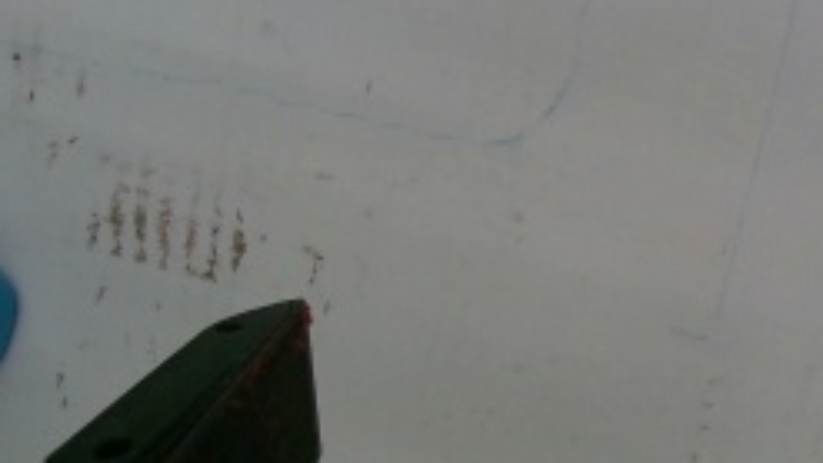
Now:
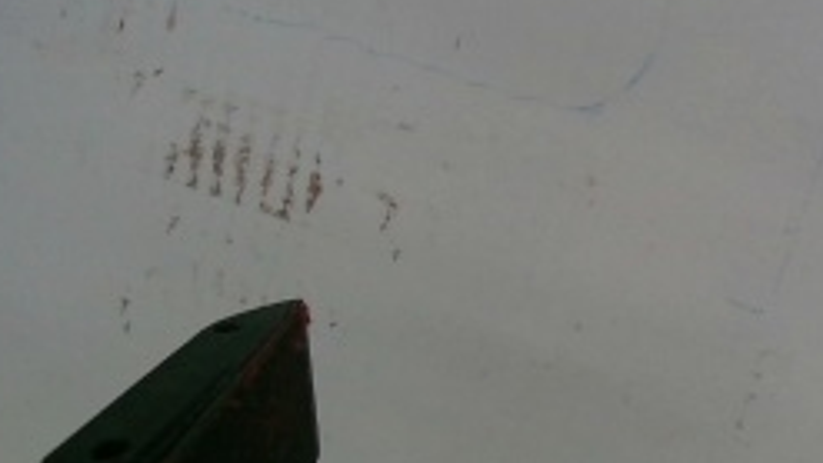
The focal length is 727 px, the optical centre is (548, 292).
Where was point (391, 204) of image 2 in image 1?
[317, 257]
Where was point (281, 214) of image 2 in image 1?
[208, 276]
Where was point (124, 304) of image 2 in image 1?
[61, 379]
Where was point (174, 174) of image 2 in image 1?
[98, 244]
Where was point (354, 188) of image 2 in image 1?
[279, 242]
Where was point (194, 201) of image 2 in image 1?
[120, 269]
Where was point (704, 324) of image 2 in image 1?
[648, 355]
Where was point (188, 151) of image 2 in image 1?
[109, 219]
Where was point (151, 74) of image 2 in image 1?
[66, 144]
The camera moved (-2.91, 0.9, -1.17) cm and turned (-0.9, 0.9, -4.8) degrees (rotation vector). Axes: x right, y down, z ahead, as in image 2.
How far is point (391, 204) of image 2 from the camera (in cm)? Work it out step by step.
In image 1: (317, 257)
Lens distortion: small
Corrected for the turn = (317, 257) rotated by (0.9, -0.9, 4.8) degrees = (308, 226)
Parallax in x = 308 - 391 = -83 px
Pixels from centre = 308 - 548 = -240 px
Depth = (focal length · move right - pixels from centre · move ahead) / parallax = (727 · (-2.91) - (-240) · (-1.17)) / (-83) = (-2115.57 - 280.8) / (-83) = -2396.37 / (-83) = 28.9 cm
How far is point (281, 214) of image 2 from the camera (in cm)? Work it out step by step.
In image 1: (208, 276)
Lens distortion: small
Corrected for the turn = (208, 276) rotated by (0.9, -0.9, 4.8) degrees = (197, 235)
Parallax in x = 197 - 281 = -84 px
Pixels from centre = 197 - 548 = -351 px
Depth = (focal length · move right - pixels from centre · move ahead) / parallax = (727 · (-2.91) - (-351) · (-1.17)) / (-84) = (-2115.57 - 410.67) / (-84) = -2526.24 / (-84) = 30.1 cm
